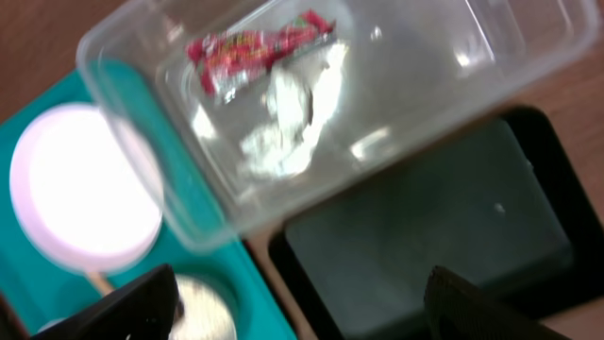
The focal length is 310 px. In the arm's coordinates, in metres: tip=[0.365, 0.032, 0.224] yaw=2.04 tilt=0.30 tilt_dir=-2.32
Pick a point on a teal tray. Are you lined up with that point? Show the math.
Teal tray: pixel (47, 292)
Where the gripper would land: (324, 171)
Offset right in the picture ≈ -0.346 m
Offset up in the picture ≈ -0.163 m
Picture right, in the arm's axes = (cos(yaw), sin(yaw)) = (cos(2.04), sin(2.04)) = (-0.452, 0.892)
Picture up, in the arm's axes = (-sin(yaw), cos(yaw)) = (-0.892, -0.452)
Move = offset right × picture right + offset up × picture up = -0.346 × (-0.452, 0.892) + (-0.163) × (-0.892, -0.452) = (0.302, -0.235) m
Goal = tip + move = (0.365, 0.032) + (0.302, -0.235) = (0.667, -0.203) m
Length of the move = √(0.302² + (-0.235)²) = 0.383 m
Lined up (within 0.02 m)? 0.383 ≥ 0.02, so no
